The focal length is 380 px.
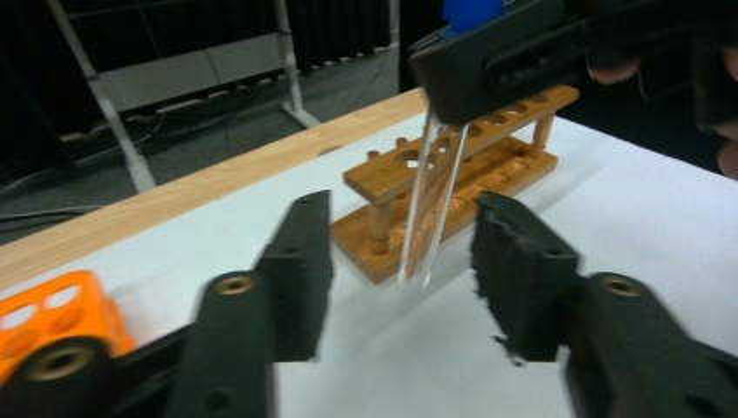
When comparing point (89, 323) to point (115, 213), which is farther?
point (115, 213)

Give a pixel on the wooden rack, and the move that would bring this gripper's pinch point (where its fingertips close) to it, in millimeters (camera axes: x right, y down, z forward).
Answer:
(392, 175), offset (6, -30, 135)

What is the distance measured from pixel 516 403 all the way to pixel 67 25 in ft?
5.239

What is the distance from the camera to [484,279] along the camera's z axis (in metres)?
0.093

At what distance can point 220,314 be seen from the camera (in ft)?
0.205

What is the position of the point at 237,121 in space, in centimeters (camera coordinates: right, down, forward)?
(-66.1, -44.5, 189.2)

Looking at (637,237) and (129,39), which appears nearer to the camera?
(637,237)

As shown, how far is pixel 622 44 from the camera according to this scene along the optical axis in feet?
0.283

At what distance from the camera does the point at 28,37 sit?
153.5 cm

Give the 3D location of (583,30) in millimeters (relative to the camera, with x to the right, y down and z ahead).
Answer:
(51, -43, 89)

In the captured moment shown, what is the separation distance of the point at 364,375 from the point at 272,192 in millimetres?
212

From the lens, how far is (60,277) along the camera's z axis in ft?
0.787

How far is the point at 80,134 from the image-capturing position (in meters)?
1.829

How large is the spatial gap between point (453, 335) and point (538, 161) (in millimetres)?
217

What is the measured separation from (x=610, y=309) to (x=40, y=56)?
2191mm

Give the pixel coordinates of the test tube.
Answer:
(430,201)

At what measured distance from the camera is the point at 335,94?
6.854 feet

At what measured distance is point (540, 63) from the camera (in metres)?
0.097
